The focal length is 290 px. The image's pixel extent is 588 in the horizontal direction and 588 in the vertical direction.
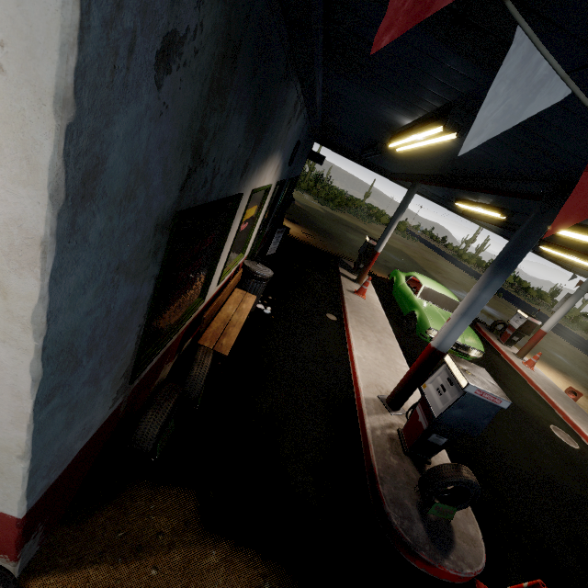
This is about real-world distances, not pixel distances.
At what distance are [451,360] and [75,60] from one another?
15.1 ft

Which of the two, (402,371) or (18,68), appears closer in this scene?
(18,68)

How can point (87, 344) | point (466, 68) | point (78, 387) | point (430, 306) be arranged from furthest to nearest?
point (430, 306), point (466, 68), point (78, 387), point (87, 344)

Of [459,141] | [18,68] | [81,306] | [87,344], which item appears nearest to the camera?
[18,68]

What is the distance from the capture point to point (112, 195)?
1222mm

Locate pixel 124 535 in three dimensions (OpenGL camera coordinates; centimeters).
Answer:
(-142, -203, -247)

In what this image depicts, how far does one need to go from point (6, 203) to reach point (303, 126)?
21.9 feet

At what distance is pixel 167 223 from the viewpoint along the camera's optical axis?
187 cm

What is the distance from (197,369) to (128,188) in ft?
8.37

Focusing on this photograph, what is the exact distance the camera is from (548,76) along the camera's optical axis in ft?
3.29

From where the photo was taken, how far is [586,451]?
753 centimetres

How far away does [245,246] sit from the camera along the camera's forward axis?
6.05 metres

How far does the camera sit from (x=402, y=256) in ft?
82.5

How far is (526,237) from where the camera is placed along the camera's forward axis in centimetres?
385

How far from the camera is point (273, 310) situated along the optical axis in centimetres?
680

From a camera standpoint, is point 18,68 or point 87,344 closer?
point 18,68

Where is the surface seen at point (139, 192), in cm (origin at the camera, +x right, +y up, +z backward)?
(-74, 48, -140)

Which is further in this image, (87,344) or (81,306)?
(87,344)

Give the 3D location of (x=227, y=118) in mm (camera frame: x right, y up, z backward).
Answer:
(-466, 1232, -2059)

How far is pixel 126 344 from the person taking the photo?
2.09 m

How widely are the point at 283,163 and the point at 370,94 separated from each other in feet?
7.66

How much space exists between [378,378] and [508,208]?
566 centimetres

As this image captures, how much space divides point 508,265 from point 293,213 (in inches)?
648
